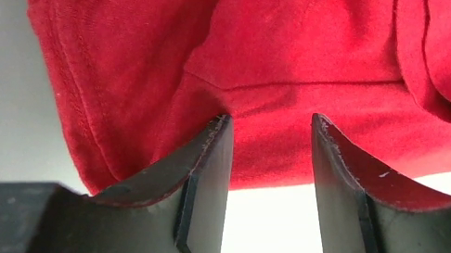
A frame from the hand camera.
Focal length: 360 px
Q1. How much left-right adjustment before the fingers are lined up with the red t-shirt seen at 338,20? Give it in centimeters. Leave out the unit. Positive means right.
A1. 2.5

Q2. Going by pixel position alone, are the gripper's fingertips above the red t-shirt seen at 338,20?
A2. no

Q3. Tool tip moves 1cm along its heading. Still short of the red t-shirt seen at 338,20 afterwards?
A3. yes

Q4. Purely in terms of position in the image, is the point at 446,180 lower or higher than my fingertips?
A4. lower

